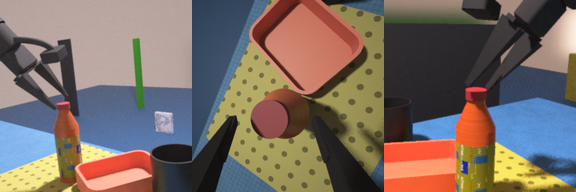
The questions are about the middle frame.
**Determine the left-right offset of the tray @ (305, 42) from the fingertips. I need it in centimetres. Reply in plain English.**
Seen from the wrist camera, the tray @ (305, 42) is offset from the fingertips by 6.5 centimeters to the right.

**Forward distance along the gripper's pointing direction, fingertips to the tray @ (305, 42) in centimetres? Reply in plain English.**
To be level with the tray @ (305, 42), the gripper must still advance 22.0 centimeters.

